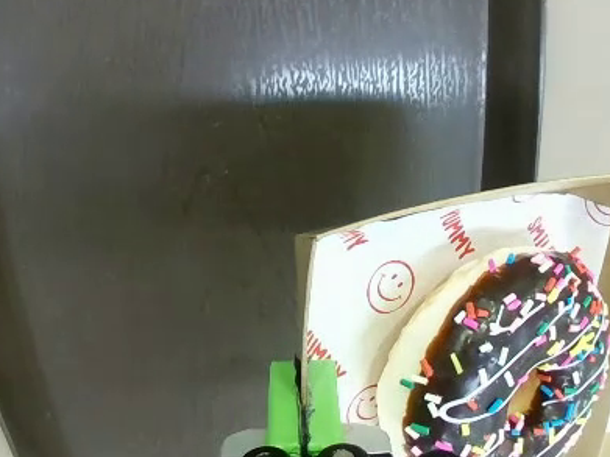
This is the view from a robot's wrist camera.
| the surface at (386, 200) depth estimate | 28.8 centimeters |
| camera-nearest of the tray near (217, 147) and the donut near (509, 364) | the donut |
| depth reading for the box near (351, 276) | 15.5 centimeters |
| the surface at (242, 303) camera range | 29.2 centimeters |
| the surface at (60, 89) depth | 23.9 centimeters |
| the surface at (493, 386) camera distance | 16.3 centimeters |
| camera depth of the surface at (13, 300) | 26.6 centimeters |
